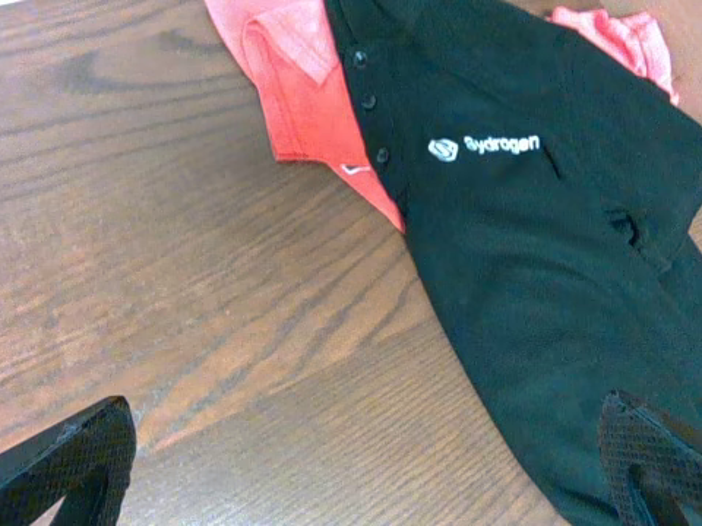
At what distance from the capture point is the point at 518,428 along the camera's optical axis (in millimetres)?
309

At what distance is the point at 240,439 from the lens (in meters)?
0.294

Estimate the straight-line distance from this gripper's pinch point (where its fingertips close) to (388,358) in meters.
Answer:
0.227

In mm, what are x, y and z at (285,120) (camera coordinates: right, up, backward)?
(-48, 107, -355)

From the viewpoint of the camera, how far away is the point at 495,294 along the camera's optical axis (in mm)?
325

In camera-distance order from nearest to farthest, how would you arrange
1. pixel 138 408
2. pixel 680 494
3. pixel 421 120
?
pixel 680 494, pixel 138 408, pixel 421 120

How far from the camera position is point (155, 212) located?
32.8 centimetres

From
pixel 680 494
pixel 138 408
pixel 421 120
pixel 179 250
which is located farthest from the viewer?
pixel 421 120

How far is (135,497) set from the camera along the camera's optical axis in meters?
0.278

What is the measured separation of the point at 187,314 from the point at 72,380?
7.7 centimetres

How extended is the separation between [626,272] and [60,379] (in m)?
0.385

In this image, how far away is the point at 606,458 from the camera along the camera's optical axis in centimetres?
8.8

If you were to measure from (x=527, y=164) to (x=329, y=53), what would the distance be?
175 mm

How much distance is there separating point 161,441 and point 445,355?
188 millimetres

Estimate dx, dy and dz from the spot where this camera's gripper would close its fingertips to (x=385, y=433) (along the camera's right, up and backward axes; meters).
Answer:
(0.020, -0.075, -0.210)

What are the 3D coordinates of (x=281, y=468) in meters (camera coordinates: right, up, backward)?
(-0.042, -0.126, -0.292)

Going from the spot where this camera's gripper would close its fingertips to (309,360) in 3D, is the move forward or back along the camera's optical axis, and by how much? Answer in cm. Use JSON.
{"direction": "forward", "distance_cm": 21.7}

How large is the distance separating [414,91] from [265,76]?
0.114 meters

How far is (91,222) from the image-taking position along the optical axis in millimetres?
321

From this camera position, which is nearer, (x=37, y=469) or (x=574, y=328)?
(x=37, y=469)

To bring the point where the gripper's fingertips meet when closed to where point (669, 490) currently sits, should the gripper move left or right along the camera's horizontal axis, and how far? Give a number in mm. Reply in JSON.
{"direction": "right", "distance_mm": 46}

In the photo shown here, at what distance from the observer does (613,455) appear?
8.5cm

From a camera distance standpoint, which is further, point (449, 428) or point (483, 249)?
point (483, 249)

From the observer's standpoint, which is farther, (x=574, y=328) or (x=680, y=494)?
(x=574, y=328)

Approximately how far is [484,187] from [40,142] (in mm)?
315

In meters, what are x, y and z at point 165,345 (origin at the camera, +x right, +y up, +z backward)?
(-0.118, -0.053, -0.304)

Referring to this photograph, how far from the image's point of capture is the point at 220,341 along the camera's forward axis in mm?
309
